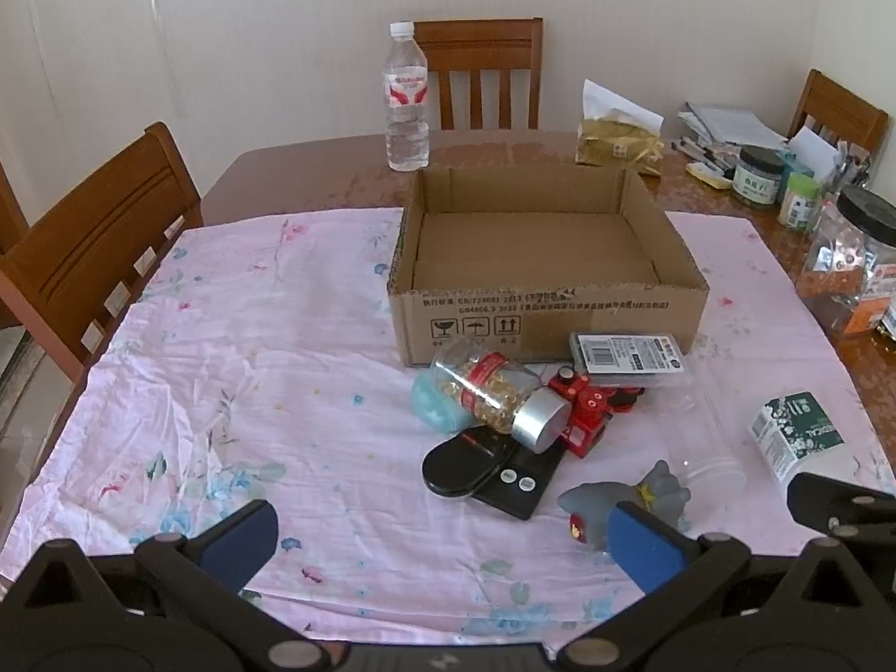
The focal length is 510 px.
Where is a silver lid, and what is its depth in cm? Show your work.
Location: (542, 417)
Endpoints: (523, 444), (558, 394)
Span in the image = √((558 − 523)² + (444 − 394)²) = 61 px
Real span ≈ 3.7 cm
Distance = focal length × real span ÷ span in the image = 510 × 3.7 ÷ 61 = 30.9 cm
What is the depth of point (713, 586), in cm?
7.3
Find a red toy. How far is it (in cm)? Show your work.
Location: (594, 402)
Endpoints: (556, 371), (607, 421)
Span in the image = √((607 − 556)² + (421 − 371)²) = 71 px
Real span ≈ 4.8 cm
Distance = focal length × real span ÷ span in the image = 510 × 4.8 ÷ 71 = 34.5 cm
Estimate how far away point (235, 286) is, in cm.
50.6
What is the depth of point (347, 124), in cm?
134.7
